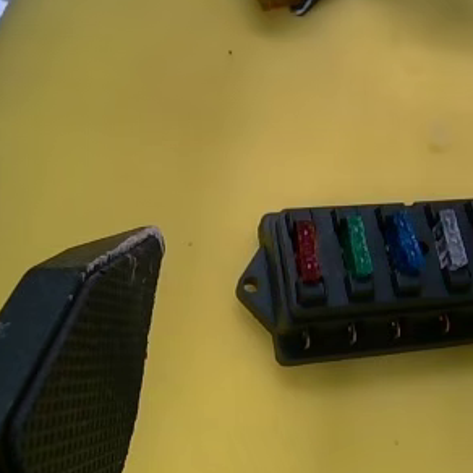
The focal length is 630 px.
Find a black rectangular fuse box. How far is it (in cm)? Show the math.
Pixel: (342, 282)
Edges: (387, 204), (405, 350)
Apparent size = sqrt((405 - 387)^2 + (350 - 204)^2) = 147 px
Actual size: about 4.7 cm
Distance from the camera = focal length * actual size / apparent size = 630 * 4.7 / 147 = 20.1 cm
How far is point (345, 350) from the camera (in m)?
0.20
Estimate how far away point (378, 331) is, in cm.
19.9
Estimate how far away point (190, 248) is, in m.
0.22
